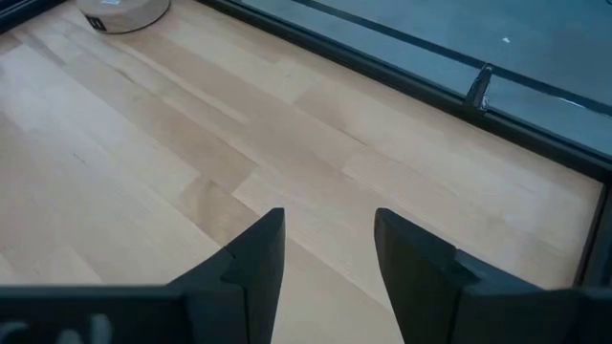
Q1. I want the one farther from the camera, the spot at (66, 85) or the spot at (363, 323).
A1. The spot at (66, 85), I'd say.

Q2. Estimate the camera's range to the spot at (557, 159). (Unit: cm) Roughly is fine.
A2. 34 centimeters or so.

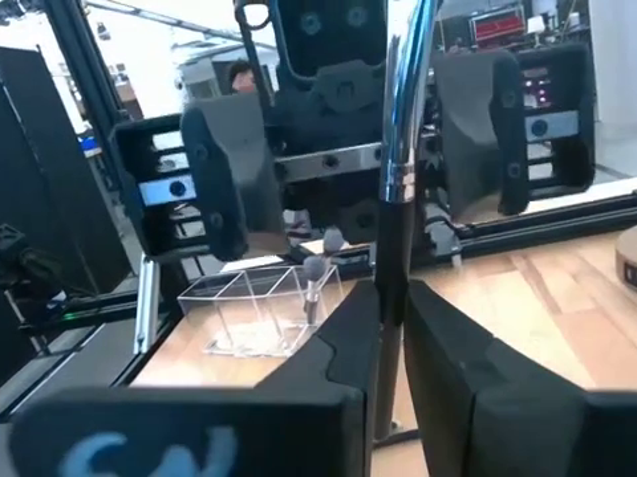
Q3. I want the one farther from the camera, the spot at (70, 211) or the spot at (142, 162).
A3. The spot at (70, 211), I'd say.

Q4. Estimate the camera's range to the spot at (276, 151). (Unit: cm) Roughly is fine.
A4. 17 centimeters or so.

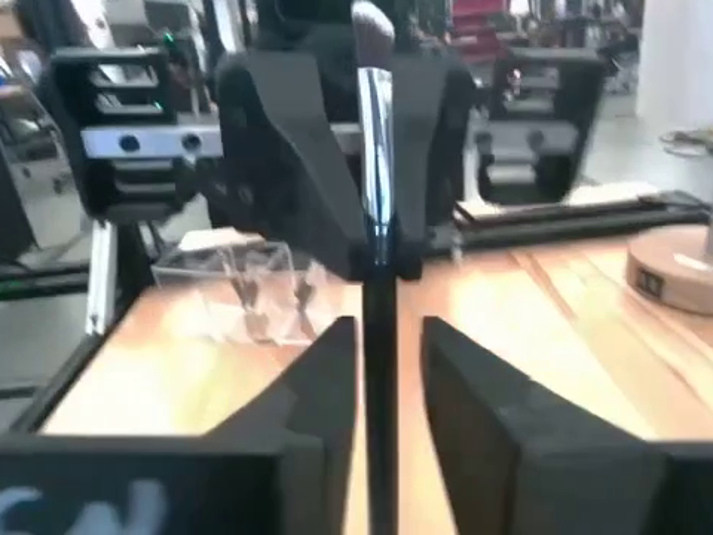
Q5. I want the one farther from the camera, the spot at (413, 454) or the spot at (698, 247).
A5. The spot at (698, 247), I'd say.

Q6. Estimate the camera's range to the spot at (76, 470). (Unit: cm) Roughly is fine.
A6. 3 centimeters or so.

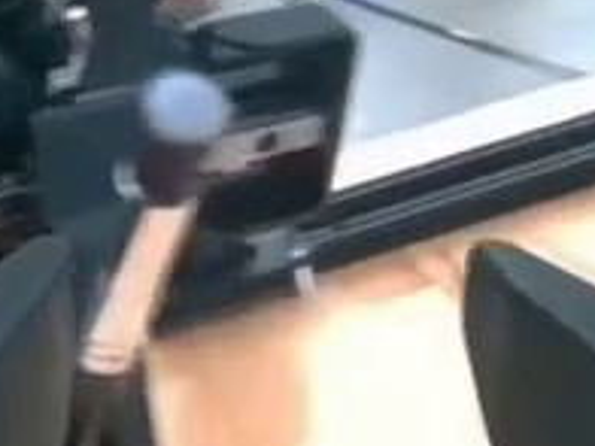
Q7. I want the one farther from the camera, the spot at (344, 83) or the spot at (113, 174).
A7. The spot at (344, 83), I'd say.

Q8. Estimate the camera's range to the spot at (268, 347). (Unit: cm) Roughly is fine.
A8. 57 centimeters or so.

